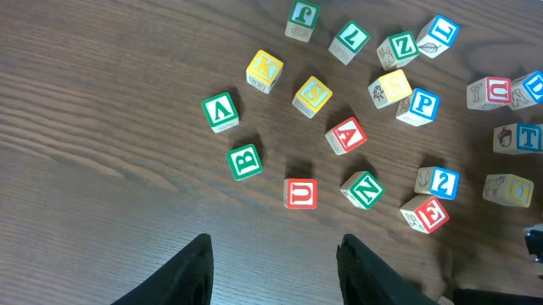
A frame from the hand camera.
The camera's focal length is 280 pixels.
[request] What's the minimum gripper opening that fits around the cube @ <265, 69>, in millimeters?
[reply] 33 mm
[request] Tell me if the yellow block @ <314, 94> would slide into a 50 mm opening without touching the sides. Answer yes or no.
[reply] yes
[request] If I'm looking through this camera, how far away is the pale block @ <507, 191>, in millimeters?
[reply] 298 mm
